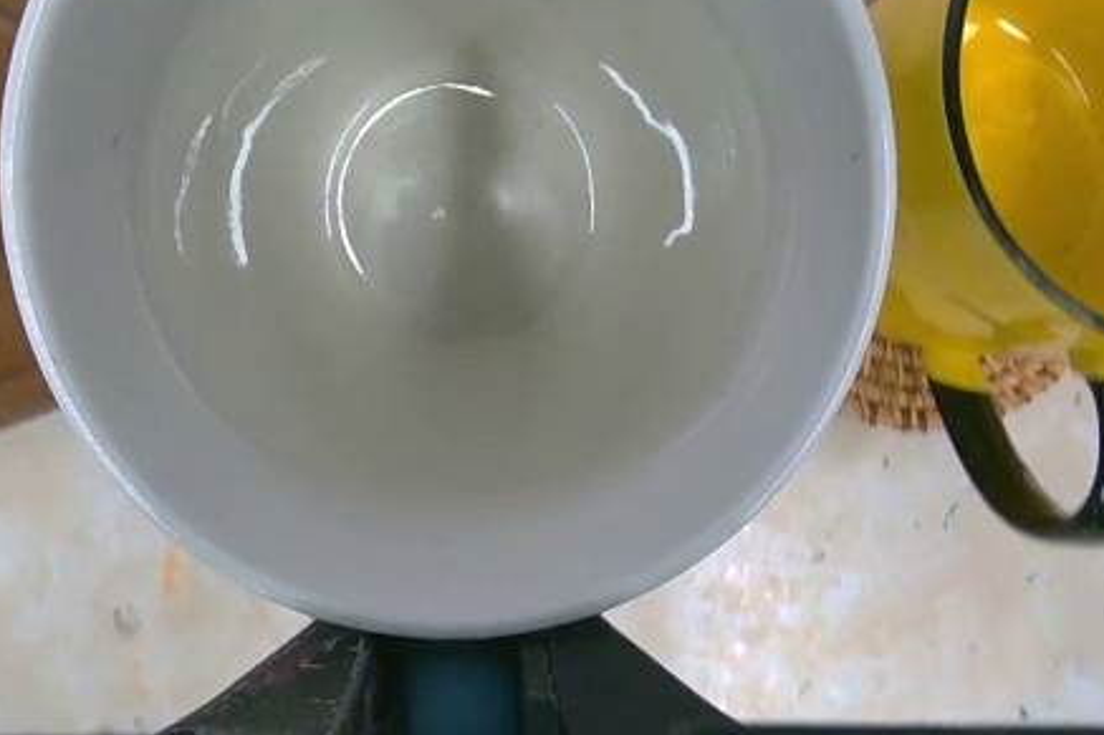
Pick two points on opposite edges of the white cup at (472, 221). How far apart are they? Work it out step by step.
Actual size ≈ 8.3 cm
Opposite edges: (6, 221), (890, 221)
Size in the image = 890 - 6 = 884 px
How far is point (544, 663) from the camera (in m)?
0.094
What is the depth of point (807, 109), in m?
0.105
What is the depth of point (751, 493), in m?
0.098
